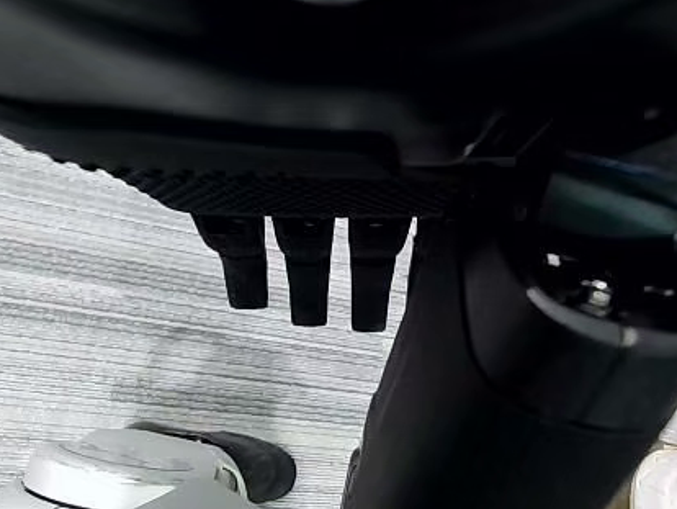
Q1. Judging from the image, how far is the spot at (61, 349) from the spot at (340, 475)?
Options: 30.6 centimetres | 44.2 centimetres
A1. 30.6 centimetres

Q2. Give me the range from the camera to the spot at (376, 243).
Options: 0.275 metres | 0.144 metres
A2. 0.144 metres

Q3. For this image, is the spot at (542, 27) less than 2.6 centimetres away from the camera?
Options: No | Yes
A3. No

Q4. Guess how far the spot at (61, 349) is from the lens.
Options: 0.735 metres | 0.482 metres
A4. 0.482 metres

